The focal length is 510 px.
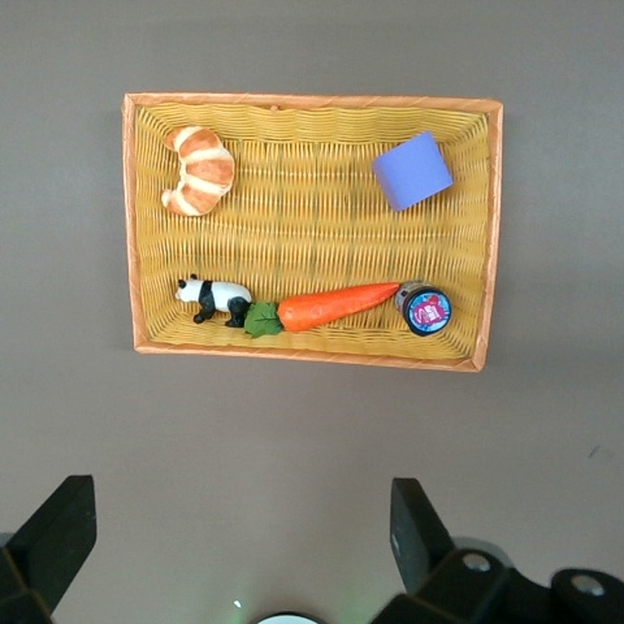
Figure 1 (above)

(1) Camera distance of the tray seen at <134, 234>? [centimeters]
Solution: 56.9 cm
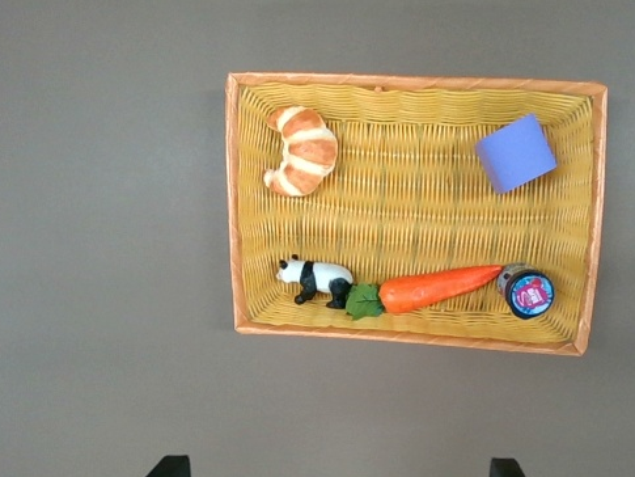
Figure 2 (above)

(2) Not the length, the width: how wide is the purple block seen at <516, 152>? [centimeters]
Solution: 6.9 cm
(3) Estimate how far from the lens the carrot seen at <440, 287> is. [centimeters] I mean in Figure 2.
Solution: 58.9 cm
